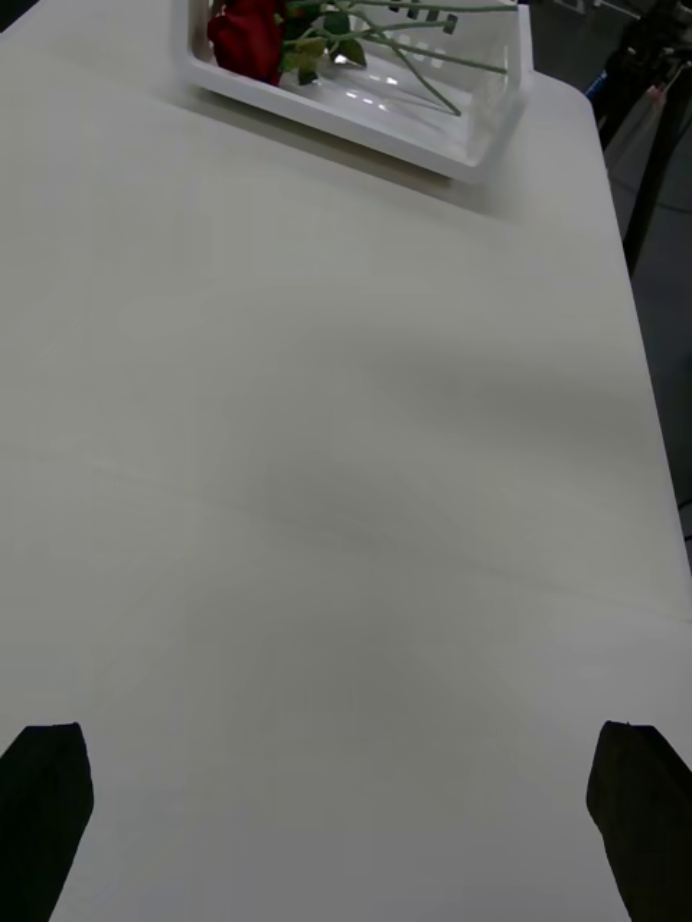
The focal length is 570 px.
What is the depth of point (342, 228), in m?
0.56
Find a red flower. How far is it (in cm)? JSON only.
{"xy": [241, 36], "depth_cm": 56.3}
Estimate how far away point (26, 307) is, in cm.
41.5
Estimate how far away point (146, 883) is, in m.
0.27
